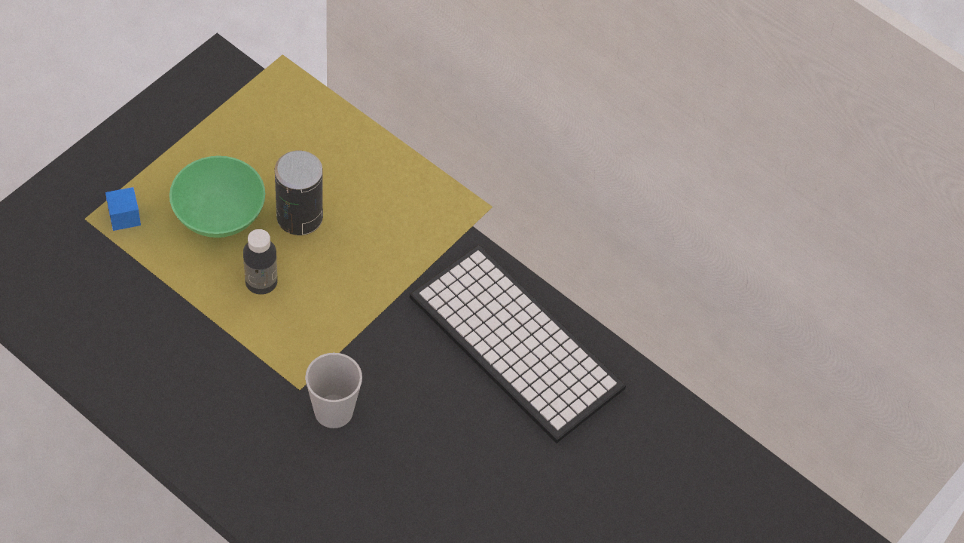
[request] depth of the can located at column 299, row 192
[reply] 9 ft
[request] Where along the depth axis is the cup located at column 334, row 388, counting from the camera?
[reply] 9 ft
[request] i need the depth for point column 487, row 351
[reply] 9 ft
[request] What's the z-distance of the keyboard located at column 517, row 343 from the camera?
[reply] 9 ft
[request] depth of point column 925, row 334
[reply] 9 ft
[request] Between the can located at column 299, row 192 and the cup located at column 334, row 388, what's the distance?
[reply] 1 ft
